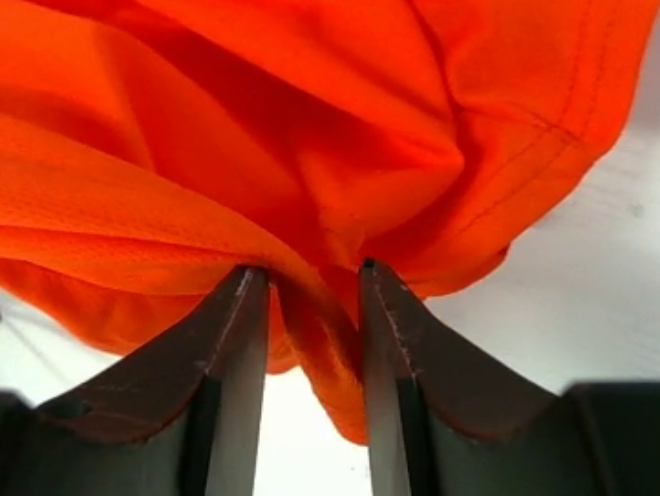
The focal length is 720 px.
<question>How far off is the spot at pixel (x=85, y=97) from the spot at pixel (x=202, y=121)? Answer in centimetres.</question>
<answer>Estimated: 3.3 centimetres.</answer>
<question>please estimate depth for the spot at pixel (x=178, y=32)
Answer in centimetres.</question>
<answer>Roughly 22.5 centimetres from the viewpoint.</answer>
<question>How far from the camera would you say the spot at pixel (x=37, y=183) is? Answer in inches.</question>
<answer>I'd say 6.4 inches.</answer>
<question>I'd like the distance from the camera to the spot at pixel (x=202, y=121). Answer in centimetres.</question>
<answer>I'd say 20.1 centimetres.</answer>
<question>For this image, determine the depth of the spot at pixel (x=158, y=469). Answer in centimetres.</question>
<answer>Maybe 7.4 centimetres.</answer>
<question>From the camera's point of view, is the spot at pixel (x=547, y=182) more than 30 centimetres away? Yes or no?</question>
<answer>no</answer>
